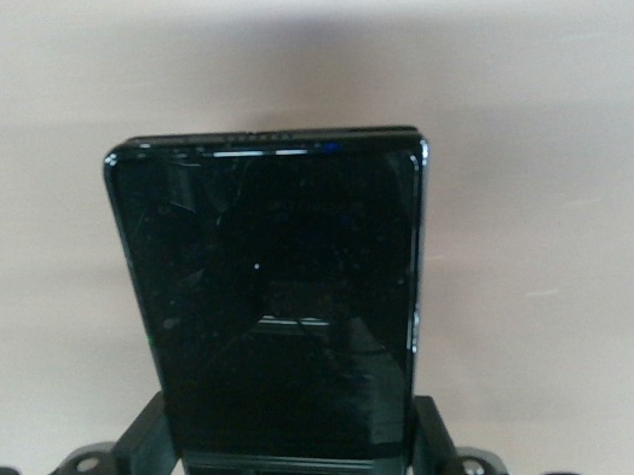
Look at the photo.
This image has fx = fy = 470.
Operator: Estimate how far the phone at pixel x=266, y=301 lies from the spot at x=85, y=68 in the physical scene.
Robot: Best guess: 118 mm.
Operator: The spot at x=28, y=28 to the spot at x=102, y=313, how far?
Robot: They're about 121 mm apart.
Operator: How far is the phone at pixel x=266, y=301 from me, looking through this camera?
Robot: Estimated at 119 mm.
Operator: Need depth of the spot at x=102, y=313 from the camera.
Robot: 219 mm or so.
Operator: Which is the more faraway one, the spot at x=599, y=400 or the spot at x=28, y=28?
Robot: the spot at x=599, y=400
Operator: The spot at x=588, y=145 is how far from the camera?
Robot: It's about 174 mm away.
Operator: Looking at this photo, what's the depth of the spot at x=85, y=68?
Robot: About 172 mm from the camera.
